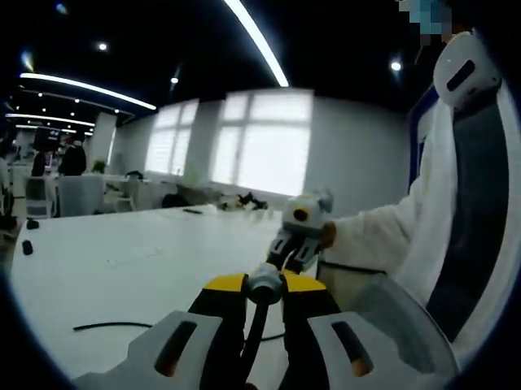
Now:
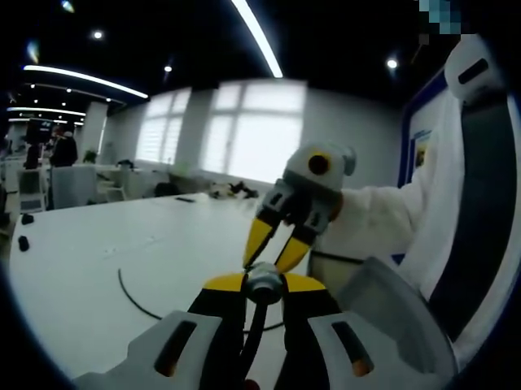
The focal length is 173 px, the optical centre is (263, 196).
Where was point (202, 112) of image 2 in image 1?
[210, 123]
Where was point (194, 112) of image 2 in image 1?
[203, 123]
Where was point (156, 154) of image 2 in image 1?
[166, 166]
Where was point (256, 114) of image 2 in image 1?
[263, 124]
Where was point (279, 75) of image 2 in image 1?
[285, 83]
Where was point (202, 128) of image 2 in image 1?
[210, 140]
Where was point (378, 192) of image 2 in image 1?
moved
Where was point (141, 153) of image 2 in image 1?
[150, 165]
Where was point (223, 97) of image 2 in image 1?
[230, 108]
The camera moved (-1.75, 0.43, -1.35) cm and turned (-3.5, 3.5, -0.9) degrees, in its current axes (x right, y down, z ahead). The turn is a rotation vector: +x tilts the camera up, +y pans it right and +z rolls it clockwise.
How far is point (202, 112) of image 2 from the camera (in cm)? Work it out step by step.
Match in image 1: (210, 123)
Lens distortion: too large to triangulate
Depth by eye ≈ 273.7 cm
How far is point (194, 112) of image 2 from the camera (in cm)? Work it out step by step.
Match in image 1: (203, 123)
Lens distortion: too large to triangulate
Depth by eye ≈ 277.5 cm
